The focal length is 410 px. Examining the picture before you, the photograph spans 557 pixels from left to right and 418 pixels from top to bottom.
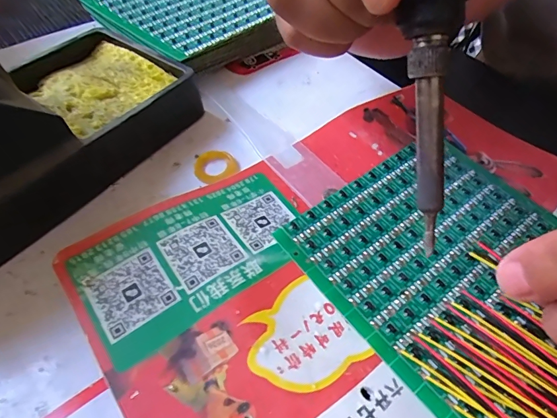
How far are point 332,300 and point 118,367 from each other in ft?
0.227

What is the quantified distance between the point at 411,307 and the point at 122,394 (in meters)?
0.093

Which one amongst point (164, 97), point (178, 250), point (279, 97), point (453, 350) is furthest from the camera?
point (279, 97)

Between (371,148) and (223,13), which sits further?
(223,13)

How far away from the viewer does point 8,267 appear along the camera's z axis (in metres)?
0.156

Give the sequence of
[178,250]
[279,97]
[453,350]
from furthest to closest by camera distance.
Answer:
[279,97]
[178,250]
[453,350]

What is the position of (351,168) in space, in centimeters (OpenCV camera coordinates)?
(3.3, -1.8, 18.0)

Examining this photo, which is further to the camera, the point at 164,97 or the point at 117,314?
the point at 164,97

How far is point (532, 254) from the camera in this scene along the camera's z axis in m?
0.107

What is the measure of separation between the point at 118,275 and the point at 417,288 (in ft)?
0.338

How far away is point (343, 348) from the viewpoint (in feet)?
0.432

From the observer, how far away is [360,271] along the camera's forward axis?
14.6 cm

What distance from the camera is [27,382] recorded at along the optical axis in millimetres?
130

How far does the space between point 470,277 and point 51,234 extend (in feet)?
0.519

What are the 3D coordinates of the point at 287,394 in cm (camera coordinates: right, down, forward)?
(0.3, 5.4, 12.3)

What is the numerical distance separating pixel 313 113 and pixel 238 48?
0.062 metres

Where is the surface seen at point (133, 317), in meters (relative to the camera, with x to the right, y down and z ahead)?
(-0.046, 0.035, 0.137)

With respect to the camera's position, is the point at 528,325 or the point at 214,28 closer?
the point at 528,325

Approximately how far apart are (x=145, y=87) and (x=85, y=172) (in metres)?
0.055

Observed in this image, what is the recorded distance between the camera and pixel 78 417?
0.406ft

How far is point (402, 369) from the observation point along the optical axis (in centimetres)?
12.6

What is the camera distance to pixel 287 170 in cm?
18.0

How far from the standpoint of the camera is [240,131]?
20.1cm
